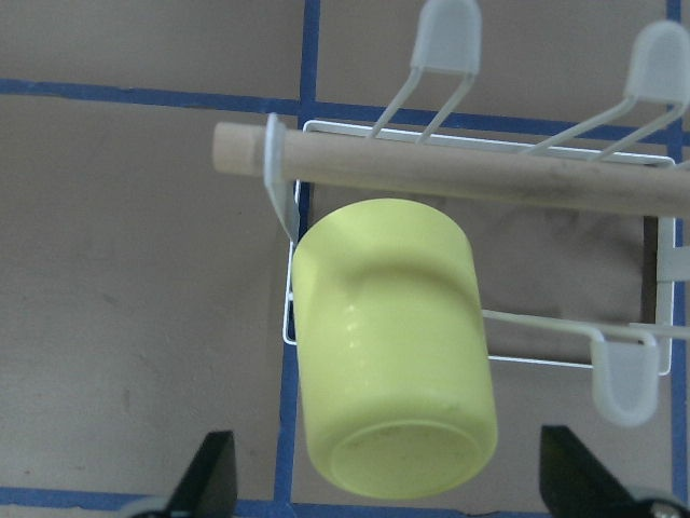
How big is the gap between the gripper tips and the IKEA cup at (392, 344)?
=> About 3.4 centimetres from the IKEA cup at (392, 344).
